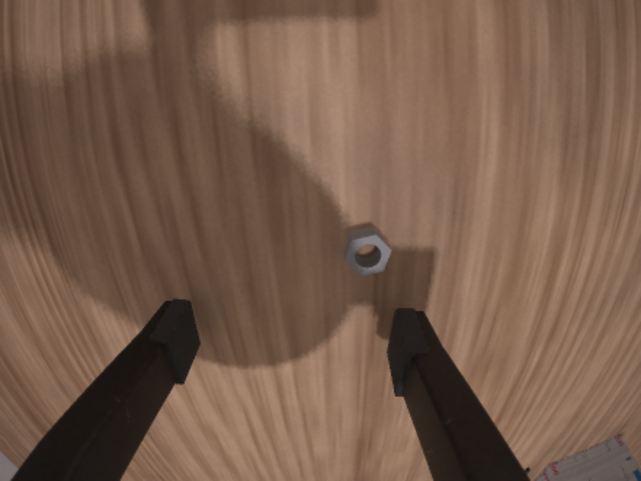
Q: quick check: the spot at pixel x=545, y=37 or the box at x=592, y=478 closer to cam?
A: The spot at pixel x=545, y=37
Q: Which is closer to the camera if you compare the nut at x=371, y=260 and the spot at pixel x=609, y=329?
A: The nut at x=371, y=260
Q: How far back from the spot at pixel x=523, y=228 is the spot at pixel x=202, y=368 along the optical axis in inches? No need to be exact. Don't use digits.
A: One inch
